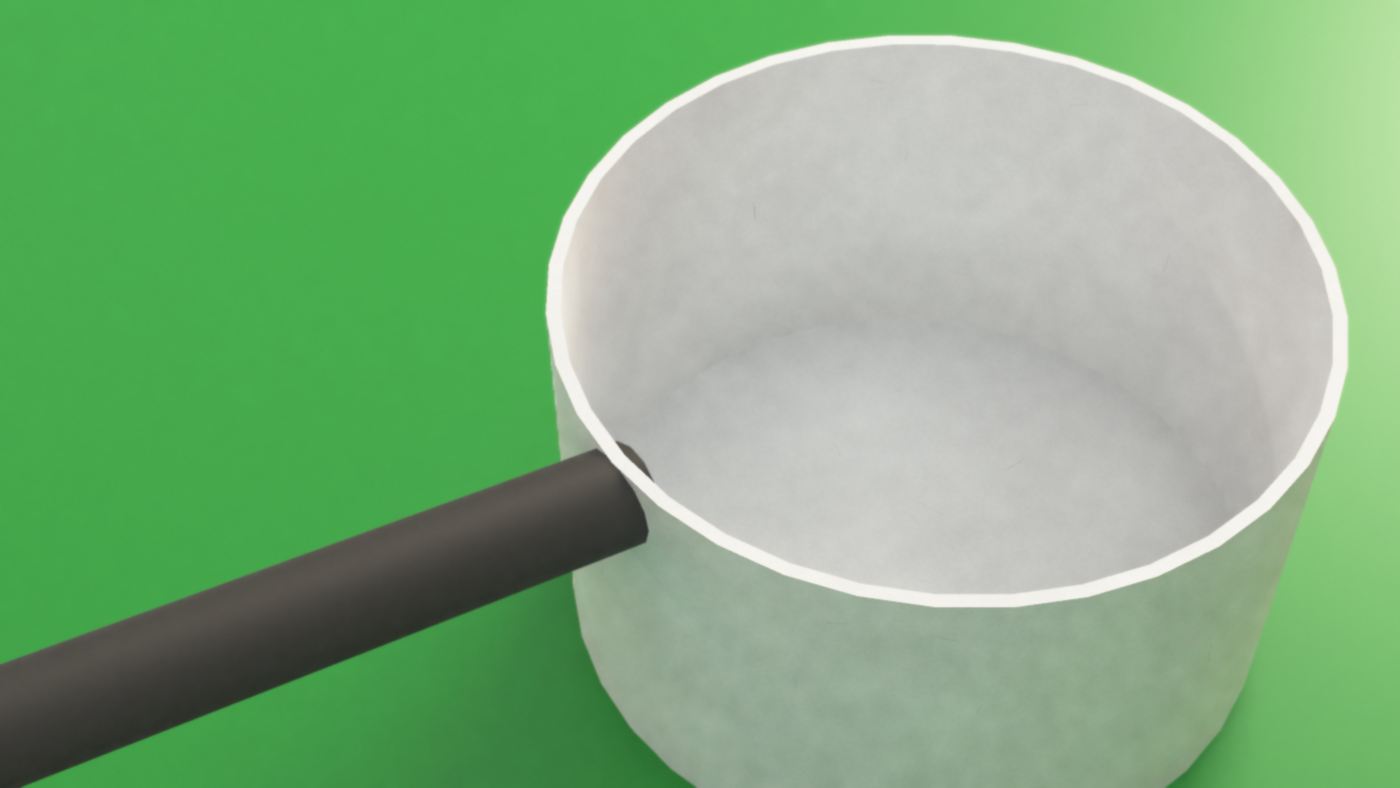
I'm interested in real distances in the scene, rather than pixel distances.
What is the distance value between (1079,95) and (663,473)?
13.7cm

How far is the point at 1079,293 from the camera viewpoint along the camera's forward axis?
0.614 m

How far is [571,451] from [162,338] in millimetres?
171

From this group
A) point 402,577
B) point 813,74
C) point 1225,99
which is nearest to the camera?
point 402,577

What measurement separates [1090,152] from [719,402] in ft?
0.371

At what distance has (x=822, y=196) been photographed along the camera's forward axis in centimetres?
60.4

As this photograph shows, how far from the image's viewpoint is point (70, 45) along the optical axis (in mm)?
720

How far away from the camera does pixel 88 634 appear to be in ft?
1.423

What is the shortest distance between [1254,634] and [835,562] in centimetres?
10.3

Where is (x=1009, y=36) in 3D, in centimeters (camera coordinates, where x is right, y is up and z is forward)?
(9.2, 10.7, 72.4)

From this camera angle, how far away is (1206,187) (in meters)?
0.563

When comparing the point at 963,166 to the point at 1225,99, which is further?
the point at 1225,99

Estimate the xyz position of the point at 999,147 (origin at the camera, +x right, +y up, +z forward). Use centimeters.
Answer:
(7.3, 6.0, 59.3)

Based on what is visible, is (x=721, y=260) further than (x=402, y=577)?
Yes

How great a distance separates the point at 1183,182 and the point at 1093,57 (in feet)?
0.517

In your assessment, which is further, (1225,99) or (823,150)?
(1225,99)

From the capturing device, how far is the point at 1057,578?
58.1cm

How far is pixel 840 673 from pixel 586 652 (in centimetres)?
10.3

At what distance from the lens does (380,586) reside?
1.490ft

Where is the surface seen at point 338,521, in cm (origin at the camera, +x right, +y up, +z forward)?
(-8.9, -3.1, 59.8)

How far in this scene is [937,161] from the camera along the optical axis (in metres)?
0.600

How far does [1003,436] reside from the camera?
0.612 metres

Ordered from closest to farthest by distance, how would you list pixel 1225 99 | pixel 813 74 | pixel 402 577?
pixel 402 577
pixel 813 74
pixel 1225 99
